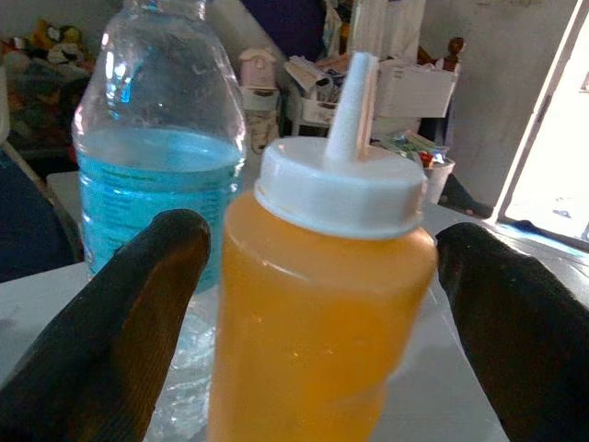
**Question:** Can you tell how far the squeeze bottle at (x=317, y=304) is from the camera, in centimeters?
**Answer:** 7.3 cm

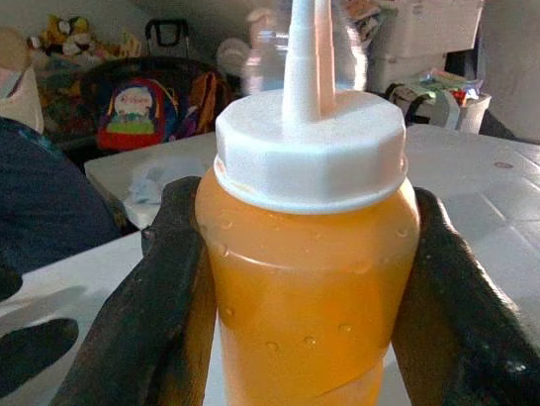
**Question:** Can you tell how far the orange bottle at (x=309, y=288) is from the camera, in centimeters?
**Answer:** 6.5 cm

